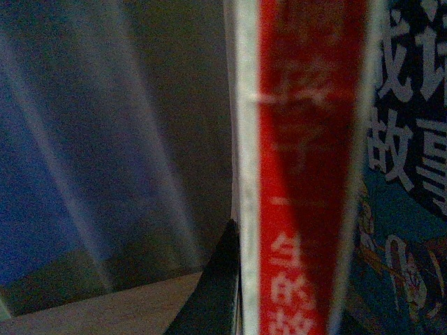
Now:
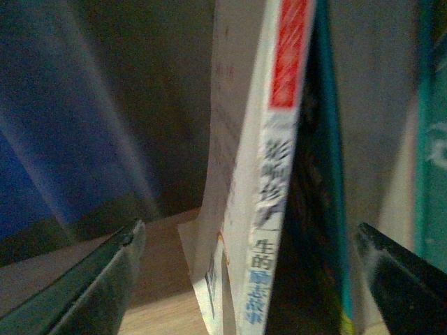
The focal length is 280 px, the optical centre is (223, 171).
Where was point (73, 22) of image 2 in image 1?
[128, 56]
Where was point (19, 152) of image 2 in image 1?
[59, 183]
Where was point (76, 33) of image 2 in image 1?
[130, 66]
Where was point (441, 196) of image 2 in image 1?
out of view
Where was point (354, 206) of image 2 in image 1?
out of view
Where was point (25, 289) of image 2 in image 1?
out of view
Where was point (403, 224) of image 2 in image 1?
out of view
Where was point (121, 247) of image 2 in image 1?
on the gripper
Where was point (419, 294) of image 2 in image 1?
on the gripper
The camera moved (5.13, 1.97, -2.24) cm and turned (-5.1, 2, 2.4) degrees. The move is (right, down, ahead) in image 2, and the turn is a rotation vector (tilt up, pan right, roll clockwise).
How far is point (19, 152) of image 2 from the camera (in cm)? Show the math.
Same point in image 1: (59, 183)
Lens distortion: small
Without the rotation = (59, 183) rotated by (5.1, -2, -2.4) degrees = (46, 165)
Shift in x = 46 - 19 = 27 px
Pixels from centre = 46 - 223 = -177 px
Depth = (focal length · move right - pixels from centre · move ahead) / shift = (280 · 5.13 - (-177) · (-2.24)) / 27 = (1436.4 - 396.48) / 27 = 1039.92 / 27 = 38.5 cm
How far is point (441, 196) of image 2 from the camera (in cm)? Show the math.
Same point in image 1: out of view, so can't triangulate
Estimated depth ≈ 10.9 cm
